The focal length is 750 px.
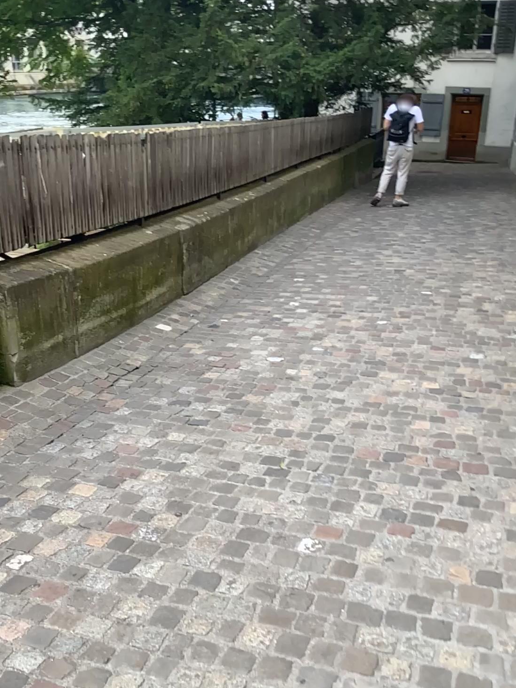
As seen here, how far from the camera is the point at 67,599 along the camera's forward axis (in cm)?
226

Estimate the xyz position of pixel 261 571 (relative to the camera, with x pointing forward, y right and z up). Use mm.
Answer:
(2439, 11, -743)

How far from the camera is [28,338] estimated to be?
3877 millimetres

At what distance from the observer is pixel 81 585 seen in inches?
91.9

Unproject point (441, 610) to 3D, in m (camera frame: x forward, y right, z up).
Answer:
(2.25, 0.55, -0.80)

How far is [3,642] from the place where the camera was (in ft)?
6.80

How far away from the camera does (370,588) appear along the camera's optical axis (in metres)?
2.35

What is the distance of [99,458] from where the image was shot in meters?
3.20

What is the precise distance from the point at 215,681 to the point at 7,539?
1.01m

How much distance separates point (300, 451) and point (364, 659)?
1.36 metres

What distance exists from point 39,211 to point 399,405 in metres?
2.19

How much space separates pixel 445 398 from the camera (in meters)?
4.03

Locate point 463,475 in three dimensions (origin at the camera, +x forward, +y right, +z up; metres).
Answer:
(3.14, 0.85, -0.55)

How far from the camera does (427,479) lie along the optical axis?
3095 mm

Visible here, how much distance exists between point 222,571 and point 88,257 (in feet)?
8.21

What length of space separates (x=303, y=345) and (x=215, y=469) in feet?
6.22

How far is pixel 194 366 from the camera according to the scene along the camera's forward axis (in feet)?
14.5
